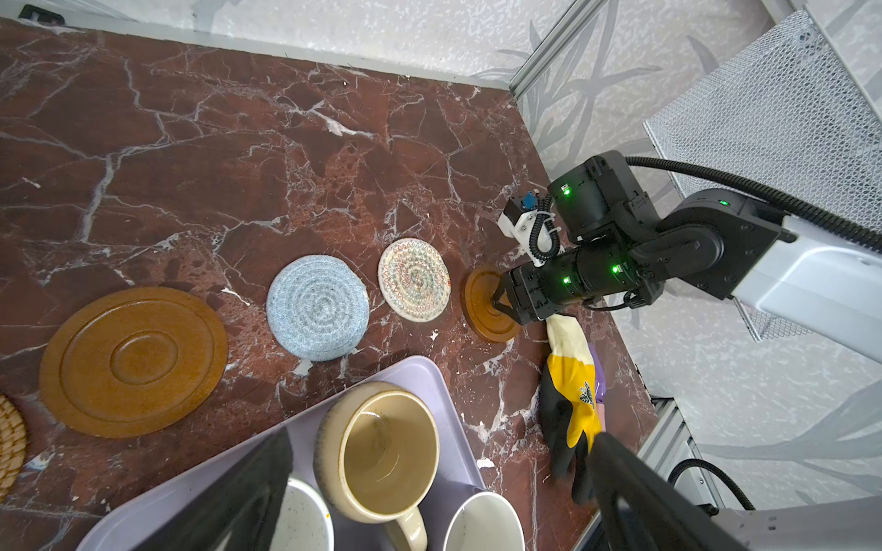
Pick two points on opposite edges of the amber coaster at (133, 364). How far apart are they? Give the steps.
Physical span: about 10.7 cm
Edge pixels: (112, 294), (152, 431)
Span in the image = sqrt((152 - 112)^2 + (431 - 294)^2) = 143 px
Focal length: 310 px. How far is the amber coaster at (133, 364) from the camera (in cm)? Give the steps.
Distance from the camera = focal length * physical span / span in the image = 310 * 10.7 / 143 = 23.2 cm
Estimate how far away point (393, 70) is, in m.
0.531
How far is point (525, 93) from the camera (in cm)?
73.8
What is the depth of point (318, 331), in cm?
32.3
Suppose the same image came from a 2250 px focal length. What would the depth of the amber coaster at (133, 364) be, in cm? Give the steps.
Distance from the camera = focal length * physical span / span in the image = 2250 * 10.7 / 143 = 168.4 cm
